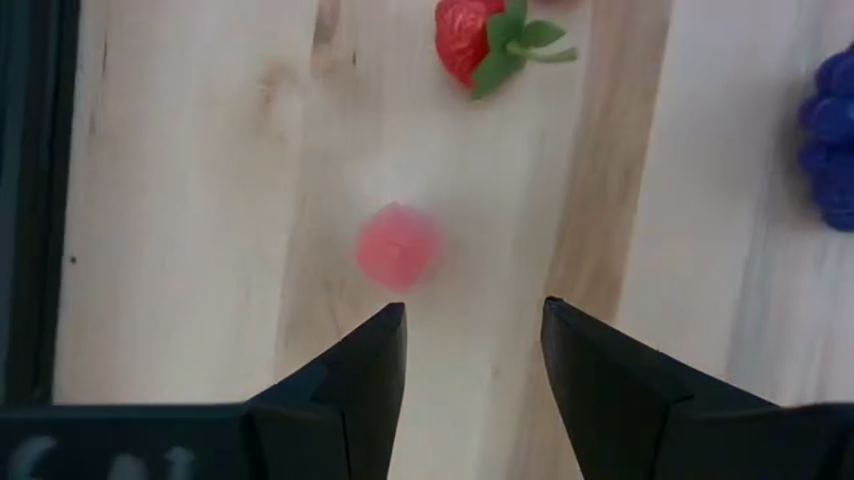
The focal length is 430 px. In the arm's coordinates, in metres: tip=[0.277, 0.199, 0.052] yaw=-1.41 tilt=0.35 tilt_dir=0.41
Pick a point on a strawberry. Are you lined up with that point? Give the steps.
Strawberry: pixel (479, 42)
Where the gripper would land: (471, 292)
Error right in the picture ≈ 0.002 m
Error up in the picture ≈ 0.084 m
Picture right, in the arm's axes = (cos(yaw), sin(yaw)) = (cos(-1.41), sin(-1.41)) = (0.160, -0.987)
Picture up, in the arm's axes = (-sin(yaw), cos(yaw)) = (0.987, 0.160)
Move = error right × picture right + error up × picture up = 0.002 × (0.160, -0.987) + 0.084 × (0.987, 0.160) = (0.083, 0.011) m
Target = tip + move = (0.277, 0.199) + (0.083, 0.011) = (0.360, 0.210) m
Distance to move = √(0.083² + 0.011²) = 0.084 m
Lined up (within 0.02 m)? 0.084 ≥ 0.02, so no
